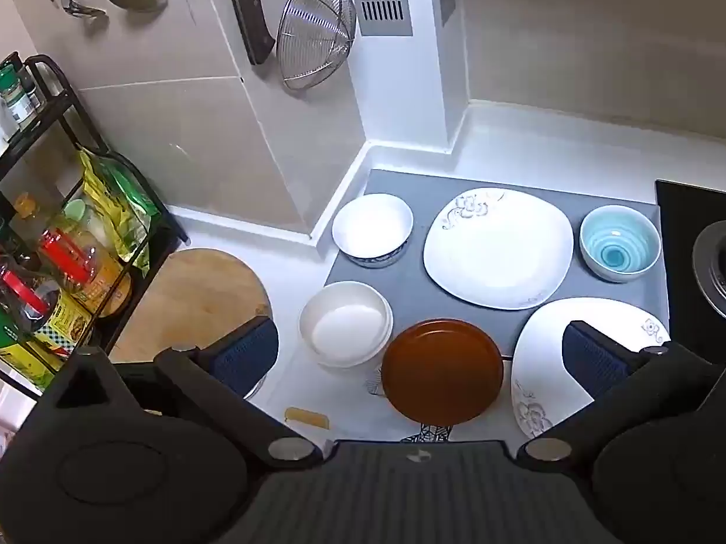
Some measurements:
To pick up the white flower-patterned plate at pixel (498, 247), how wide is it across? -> 0.206 m.
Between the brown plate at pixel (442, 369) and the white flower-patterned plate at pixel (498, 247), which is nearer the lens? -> The brown plate.
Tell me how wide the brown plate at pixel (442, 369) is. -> 0.148 m.
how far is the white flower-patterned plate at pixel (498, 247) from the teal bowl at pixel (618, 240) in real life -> 0.183 m.
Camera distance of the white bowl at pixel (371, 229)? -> 0.633 m.
